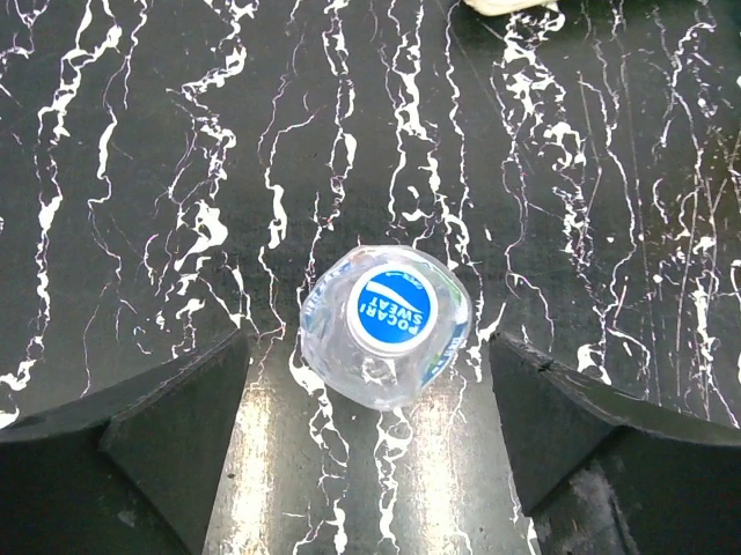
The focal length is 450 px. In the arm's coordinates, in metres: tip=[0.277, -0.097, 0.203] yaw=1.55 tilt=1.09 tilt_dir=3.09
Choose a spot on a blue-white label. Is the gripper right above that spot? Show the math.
Blue-white label: at (395, 305)
Spot straight below the gripper: (366, 340)
Offset right in the picture ≈ 0.010 m
Offset up in the picture ≈ 0.010 m
Picture right, in the arm's axes = (cos(yaw), sin(yaw)) = (cos(1.55), sin(1.55)) = (0.021, 1.000)
Picture up, in the arm's axes = (-sin(yaw), cos(yaw)) = (-1.000, 0.021)
Move = offset right × picture right + offset up × picture up = 0.010 × (0.021, 1.000) + 0.010 × (-1.000, 0.021) = (-0.010, 0.010) m
New position = tip + move = (0.277, -0.097) + (-0.010, 0.010) = (0.267, -0.087) m
Distance to move = √((-0.010)² + 0.010²) = 0.014 m
Lined up (within 0.02 m)? 0.014 < 0.02, so yes
